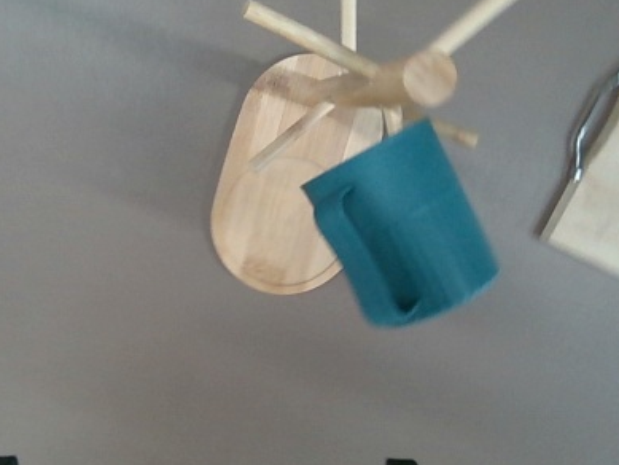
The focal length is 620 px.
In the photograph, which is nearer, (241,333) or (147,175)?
(147,175)

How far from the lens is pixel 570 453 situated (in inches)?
26.60

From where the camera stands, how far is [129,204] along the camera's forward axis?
551mm

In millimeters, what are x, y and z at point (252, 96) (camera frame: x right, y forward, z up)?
(-51, 544, 119)

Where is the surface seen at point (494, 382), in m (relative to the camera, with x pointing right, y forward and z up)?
(0.187, 0.645, -0.154)

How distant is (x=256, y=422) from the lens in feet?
2.006

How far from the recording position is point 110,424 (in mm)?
586

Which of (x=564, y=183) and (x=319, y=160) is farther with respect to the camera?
(x=564, y=183)

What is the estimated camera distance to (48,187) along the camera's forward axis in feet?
1.757

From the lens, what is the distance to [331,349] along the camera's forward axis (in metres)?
0.610

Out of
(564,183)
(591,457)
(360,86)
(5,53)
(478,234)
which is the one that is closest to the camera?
(478,234)

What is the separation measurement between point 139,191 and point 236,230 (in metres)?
0.095

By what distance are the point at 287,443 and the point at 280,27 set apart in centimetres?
45.1

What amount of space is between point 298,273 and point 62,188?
0.229 metres

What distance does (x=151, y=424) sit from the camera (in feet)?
1.945

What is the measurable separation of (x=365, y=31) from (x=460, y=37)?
0.857ft

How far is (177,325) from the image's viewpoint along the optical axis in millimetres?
579

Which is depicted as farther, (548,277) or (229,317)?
(548,277)

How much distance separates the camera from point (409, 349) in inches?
24.54

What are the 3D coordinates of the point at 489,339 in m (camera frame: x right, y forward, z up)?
(0.178, 0.635, -0.108)

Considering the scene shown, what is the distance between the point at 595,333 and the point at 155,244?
451 millimetres

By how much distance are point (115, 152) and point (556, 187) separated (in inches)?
16.31

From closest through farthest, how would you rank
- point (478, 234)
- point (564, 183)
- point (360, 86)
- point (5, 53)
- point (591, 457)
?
point (478, 234) → point (360, 86) → point (5, 53) → point (564, 183) → point (591, 457)
